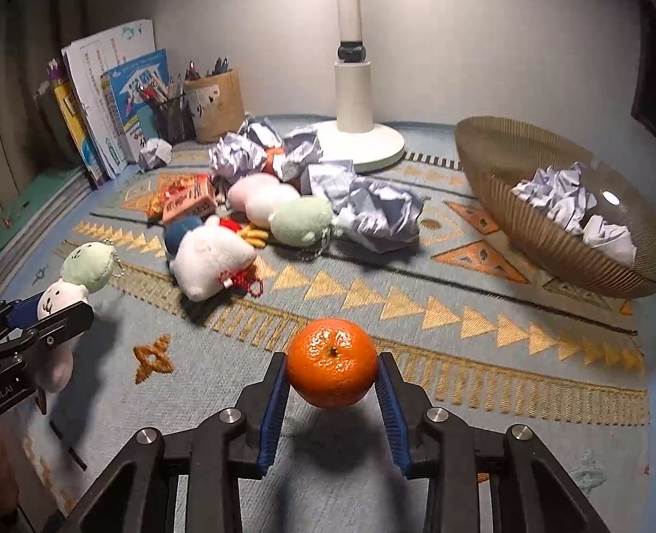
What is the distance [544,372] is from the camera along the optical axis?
13.7 centimetres

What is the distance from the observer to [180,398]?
14.5cm

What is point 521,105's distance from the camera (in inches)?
11.51

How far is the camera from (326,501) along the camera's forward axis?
105mm

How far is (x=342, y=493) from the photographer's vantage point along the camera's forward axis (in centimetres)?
10.7

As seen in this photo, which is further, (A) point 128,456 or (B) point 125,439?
(B) point 125,439

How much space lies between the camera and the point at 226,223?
240mm

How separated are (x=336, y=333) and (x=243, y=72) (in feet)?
1.659

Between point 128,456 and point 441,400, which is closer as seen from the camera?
point 128,456

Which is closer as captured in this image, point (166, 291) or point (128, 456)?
point (128, 456)

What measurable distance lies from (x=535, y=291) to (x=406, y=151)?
245 mm

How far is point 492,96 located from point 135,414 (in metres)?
0.522

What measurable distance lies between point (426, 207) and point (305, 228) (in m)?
0.125

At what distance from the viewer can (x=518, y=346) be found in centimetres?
15.3

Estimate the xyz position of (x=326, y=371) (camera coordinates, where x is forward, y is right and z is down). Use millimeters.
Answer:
(100, 0, 39)

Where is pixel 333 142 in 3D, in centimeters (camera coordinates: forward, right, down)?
(33.9, 0.7, -15.8)

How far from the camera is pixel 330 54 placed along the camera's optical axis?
350mm

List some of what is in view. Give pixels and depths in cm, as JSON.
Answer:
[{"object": "wicker basket", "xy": [535, 233], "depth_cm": 14.7}, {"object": "white plush animal", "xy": [210, 256], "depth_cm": 18.2}]
